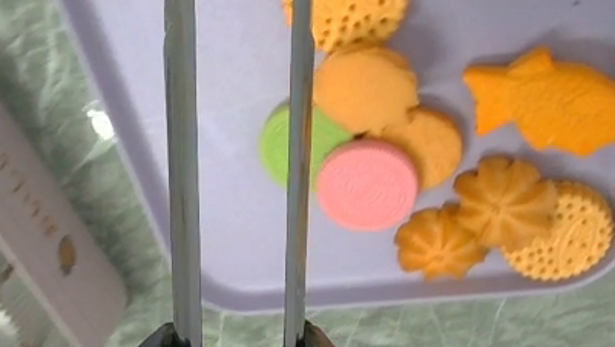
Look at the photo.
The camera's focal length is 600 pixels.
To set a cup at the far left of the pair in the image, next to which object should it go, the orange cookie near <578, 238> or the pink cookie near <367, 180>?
the pink cookie

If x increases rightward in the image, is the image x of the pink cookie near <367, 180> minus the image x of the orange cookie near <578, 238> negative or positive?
negative

